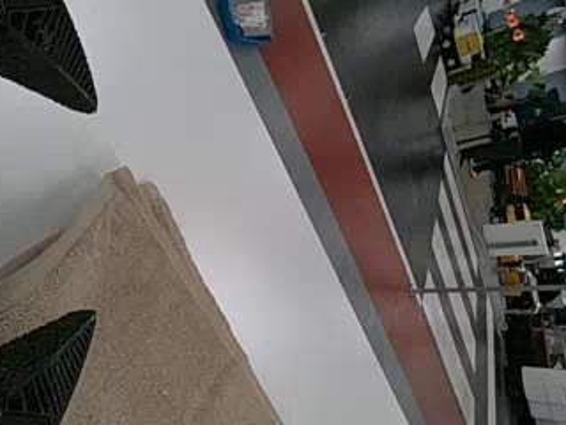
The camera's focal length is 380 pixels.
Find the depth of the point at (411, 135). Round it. Estimated at 460cm.
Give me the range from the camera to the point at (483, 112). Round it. Estimated at 816cm.
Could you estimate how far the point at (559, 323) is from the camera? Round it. It's about 759cm away.
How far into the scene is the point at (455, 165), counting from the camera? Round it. I'd estimate 650cm.
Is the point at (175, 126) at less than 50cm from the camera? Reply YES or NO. YES
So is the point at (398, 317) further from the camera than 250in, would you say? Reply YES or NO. NO
